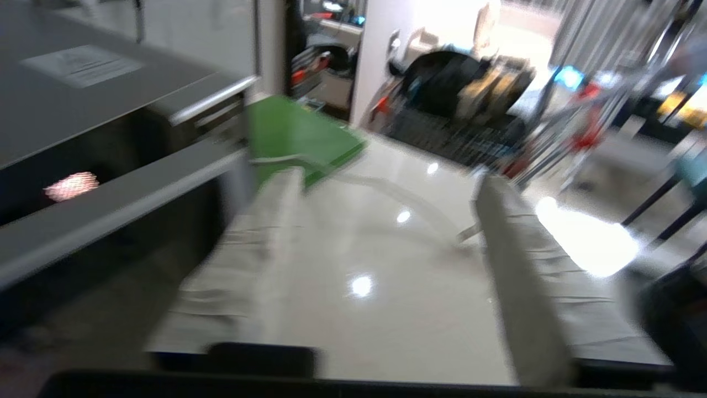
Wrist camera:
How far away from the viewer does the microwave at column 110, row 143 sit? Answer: Looking through the camera, the microwave at column 110, row 143 is about 28.5 cm away.
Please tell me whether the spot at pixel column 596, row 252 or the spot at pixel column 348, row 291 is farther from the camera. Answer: For the spot at pixel column 596, row 252 versus the spot at pixel column 348, row 291, the deeper object is the spot at pixel column 596, row 252.
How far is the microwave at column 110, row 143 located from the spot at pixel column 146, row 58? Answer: A straight line from the microwave at column 110, row 143 to the spot at pixel column 146, row 58 would be 17.0 cm long.
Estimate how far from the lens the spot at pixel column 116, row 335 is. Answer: In this image, the depth of the spot at pixel column 116, row 335 is roughly 29.5 cm.
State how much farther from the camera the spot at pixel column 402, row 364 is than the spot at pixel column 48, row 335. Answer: From the viewpoint, the spot at pixel column 402, row 364 is farther than the spot at pixel column 48, row 335 by approximately 21.2 cm.
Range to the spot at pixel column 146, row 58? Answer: The depth of the spot at pixel column 146, row 58 is 40.2 cm.
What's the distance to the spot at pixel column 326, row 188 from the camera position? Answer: The estimated depth of the spot at pixel column 326, row 188 from the camera is 71.1 cm.
